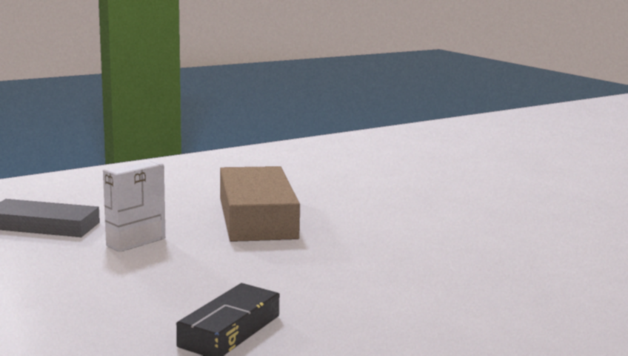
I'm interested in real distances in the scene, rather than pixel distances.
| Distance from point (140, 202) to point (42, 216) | 8 centimetres |
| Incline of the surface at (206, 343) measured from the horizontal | 90 degrees |
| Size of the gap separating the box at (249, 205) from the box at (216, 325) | 11 centimetres |
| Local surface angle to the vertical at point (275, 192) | 90 degrees |
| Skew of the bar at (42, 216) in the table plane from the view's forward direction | 81 degrees |
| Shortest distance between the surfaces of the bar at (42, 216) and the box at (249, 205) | 9 centimetres |
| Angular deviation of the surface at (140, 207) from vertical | 0 degrees |
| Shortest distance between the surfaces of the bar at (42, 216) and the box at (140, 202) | 3 centimetres |
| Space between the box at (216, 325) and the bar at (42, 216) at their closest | 16 centimetres |
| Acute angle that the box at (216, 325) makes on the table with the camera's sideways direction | 61 degrees |
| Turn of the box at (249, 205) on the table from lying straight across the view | 80 degrees |
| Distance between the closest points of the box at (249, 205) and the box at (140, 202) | 5 centimetres |
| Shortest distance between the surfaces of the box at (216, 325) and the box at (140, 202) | 12 centimetres |
